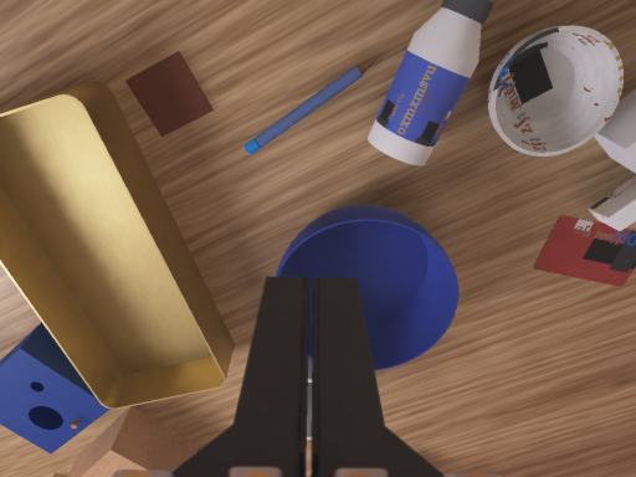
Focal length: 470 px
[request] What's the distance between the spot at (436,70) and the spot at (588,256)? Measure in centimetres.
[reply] 23.0
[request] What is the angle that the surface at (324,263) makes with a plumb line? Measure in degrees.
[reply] 90
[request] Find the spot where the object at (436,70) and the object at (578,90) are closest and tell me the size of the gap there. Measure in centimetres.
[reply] 1.5
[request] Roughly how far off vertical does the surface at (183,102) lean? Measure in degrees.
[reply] 90
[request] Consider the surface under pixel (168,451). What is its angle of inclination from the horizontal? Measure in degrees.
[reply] 90
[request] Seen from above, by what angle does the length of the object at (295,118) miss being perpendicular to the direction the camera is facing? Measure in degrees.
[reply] 35
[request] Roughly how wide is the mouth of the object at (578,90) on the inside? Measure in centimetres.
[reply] 7.9
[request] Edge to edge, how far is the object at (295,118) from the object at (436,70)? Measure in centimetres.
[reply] 1.8
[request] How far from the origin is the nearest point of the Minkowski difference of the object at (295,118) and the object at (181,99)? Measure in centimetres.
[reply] 3.4
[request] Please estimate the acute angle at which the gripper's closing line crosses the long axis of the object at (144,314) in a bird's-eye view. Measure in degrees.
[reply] 72
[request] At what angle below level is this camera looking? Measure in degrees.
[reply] 61
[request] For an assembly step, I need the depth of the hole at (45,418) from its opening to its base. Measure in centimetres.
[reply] 1.8
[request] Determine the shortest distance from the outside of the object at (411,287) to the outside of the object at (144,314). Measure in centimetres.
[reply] 6.9
